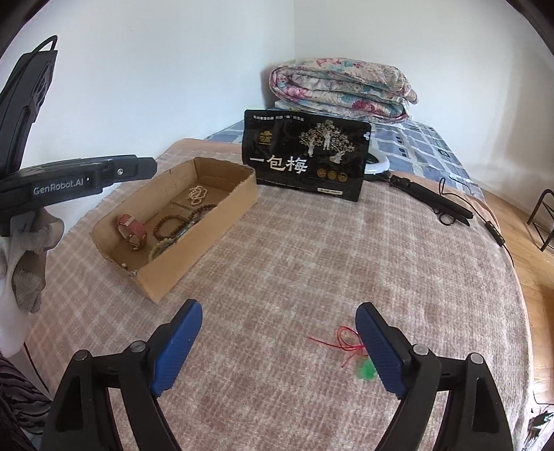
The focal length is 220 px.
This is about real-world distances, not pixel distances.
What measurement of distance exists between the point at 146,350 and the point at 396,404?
0.763 ft

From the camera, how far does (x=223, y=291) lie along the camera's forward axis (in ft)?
0.85

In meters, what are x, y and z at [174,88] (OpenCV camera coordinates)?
(-0.323, -0.442, 0.557)

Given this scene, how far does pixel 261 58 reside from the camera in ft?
3.02

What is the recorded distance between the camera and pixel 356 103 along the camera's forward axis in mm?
936

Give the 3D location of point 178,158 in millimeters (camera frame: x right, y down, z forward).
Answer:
(-280, -195, 575)

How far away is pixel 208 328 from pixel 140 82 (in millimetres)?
635

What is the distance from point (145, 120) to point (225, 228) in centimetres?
46.6

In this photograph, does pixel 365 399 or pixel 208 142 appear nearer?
pixel 365 399

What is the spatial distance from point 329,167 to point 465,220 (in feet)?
1.04

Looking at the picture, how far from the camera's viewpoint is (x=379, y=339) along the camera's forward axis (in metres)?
0.08

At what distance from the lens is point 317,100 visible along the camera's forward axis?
0.99 m

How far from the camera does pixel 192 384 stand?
6.82 inches

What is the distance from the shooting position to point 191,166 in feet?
1.40

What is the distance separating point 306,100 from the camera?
101.5 cm

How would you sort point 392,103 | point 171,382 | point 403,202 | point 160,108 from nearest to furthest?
point 171,382 < point 403,202 < point 160,108 < point 392,103

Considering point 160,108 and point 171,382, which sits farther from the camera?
point 160,108

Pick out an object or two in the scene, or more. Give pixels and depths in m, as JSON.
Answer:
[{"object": "shallow cardboard box", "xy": [188, 259], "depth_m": 0.273}, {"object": "black snack bag", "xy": [307, 159], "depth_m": 0.395}, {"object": "green pendant", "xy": [365, 371], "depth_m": 0.179}, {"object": "red-strapped watch", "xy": [132, 230], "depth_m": 0.276}]
